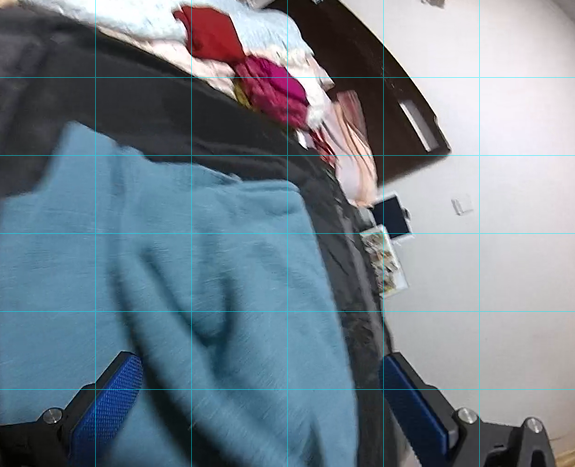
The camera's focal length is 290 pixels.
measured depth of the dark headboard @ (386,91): 1.38 m
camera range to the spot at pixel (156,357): 0.13 m
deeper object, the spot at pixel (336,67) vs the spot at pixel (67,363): The spot at pixel (336,67)
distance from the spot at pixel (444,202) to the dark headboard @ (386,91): 0.67 m
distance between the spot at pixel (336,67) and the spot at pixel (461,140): 0.83 m
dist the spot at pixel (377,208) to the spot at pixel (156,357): 1.28 m
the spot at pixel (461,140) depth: 1.23 m
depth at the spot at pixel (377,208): 1.30 m
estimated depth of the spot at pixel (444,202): 1.29 m
